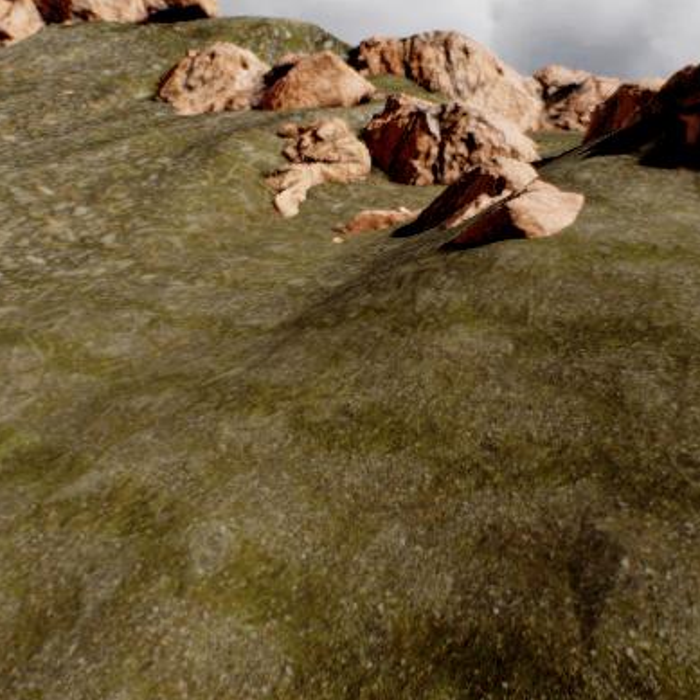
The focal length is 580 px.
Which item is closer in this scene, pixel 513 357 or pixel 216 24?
pixel 513 357

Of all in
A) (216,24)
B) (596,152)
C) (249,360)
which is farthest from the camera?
(216,24)

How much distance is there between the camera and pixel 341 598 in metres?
8.30

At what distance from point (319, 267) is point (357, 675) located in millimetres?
16392

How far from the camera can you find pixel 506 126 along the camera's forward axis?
117 ft

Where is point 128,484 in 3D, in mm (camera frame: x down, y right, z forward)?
(2273, -3820, 11132)

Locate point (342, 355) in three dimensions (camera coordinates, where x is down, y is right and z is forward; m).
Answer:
(0.05, -0.11, 13.06)

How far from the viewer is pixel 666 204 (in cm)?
1517

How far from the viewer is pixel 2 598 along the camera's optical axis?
9.57 metres

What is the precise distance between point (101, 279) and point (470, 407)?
59.6ft

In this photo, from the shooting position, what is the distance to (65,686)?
8.10m

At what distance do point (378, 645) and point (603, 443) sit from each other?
4339 mm

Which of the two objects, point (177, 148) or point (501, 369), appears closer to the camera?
point (501, 369)

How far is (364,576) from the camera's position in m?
8.47

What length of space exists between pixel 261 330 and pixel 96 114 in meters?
43.7

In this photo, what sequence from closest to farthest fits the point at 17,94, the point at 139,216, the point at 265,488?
the point at 265,488
the point at 139,216
the point at 17,94

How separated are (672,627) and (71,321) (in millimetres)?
18470

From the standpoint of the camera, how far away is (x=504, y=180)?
20.7 meters

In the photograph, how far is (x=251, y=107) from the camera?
49318 millimetres

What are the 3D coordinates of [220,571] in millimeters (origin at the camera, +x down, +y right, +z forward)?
(3091, -1789, 9078)

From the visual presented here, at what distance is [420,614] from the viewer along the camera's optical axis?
7.69 m

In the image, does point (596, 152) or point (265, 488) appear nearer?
point (265, 488)

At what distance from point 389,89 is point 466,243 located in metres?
49.0
